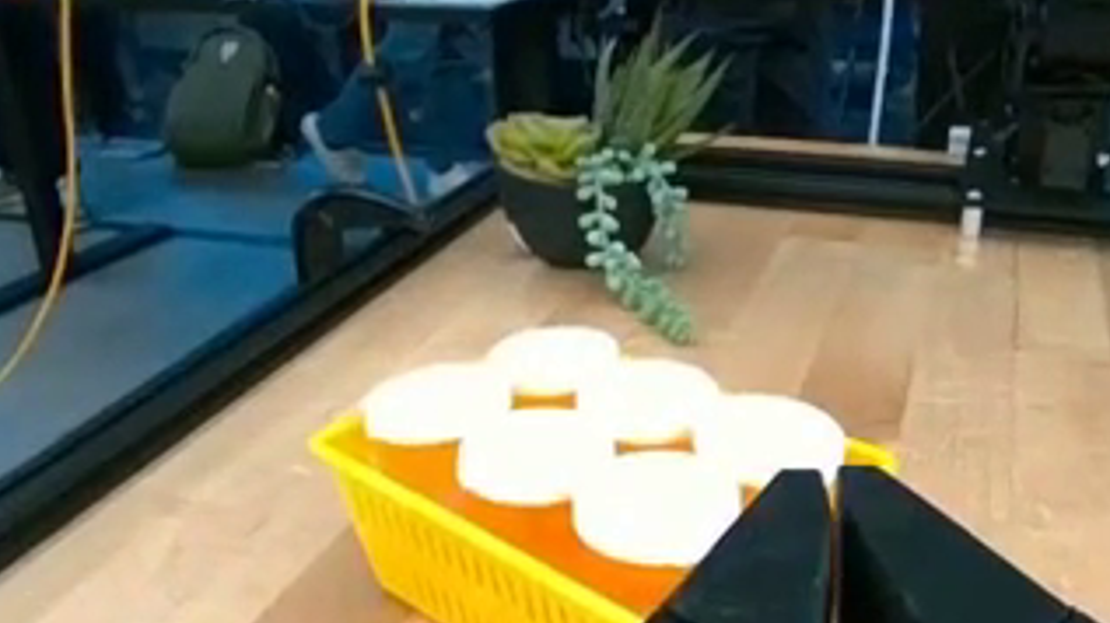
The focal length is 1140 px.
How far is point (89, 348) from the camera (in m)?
2.53
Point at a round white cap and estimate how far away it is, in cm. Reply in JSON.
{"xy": [530, 453], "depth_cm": 33.0}
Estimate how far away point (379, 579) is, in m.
0.37
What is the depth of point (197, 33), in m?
3.64
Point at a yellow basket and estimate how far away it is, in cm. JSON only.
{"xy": [460, 575], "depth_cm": 32.9}
